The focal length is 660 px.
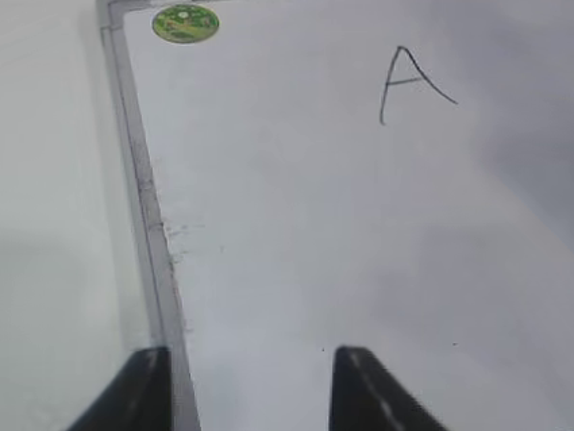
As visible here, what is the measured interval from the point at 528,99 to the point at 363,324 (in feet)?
0.795

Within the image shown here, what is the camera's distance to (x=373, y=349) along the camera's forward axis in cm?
35.8

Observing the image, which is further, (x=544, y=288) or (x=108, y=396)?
(x=544, y=288)

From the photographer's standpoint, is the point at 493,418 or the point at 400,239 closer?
the point at 493,418

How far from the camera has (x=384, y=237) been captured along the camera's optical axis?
0.409 metres

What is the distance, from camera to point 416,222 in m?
0.419

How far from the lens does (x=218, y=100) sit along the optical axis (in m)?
0.480

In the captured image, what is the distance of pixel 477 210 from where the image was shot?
0.430 metres

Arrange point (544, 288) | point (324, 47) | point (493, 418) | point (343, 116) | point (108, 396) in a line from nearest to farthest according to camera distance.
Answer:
point (108, 396) < point (493, 418) < point (544, 288) < point (343, 116) < point (324, 47)

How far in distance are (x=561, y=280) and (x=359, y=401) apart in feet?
1.104

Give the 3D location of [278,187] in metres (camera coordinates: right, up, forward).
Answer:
(-0.005, 0.018, 0.430)

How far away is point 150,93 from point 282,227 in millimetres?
154

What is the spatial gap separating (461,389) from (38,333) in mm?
224

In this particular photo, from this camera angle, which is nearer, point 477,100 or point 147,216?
point 147,216

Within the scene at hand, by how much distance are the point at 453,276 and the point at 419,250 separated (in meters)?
0.025

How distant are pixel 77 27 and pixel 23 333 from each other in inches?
11.11

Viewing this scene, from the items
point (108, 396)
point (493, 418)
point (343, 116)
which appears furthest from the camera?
point (343, 116)

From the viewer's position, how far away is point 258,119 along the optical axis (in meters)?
0.470

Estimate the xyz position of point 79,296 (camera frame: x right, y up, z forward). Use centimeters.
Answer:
(-11.8, -4.6, 36.9)

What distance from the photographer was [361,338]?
0.362 metres

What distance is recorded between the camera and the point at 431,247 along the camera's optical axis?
16.01 inches

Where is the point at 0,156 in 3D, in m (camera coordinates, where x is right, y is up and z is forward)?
(-0.191, 0.040, 0.433)

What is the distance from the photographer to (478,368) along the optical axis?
0.357 metres
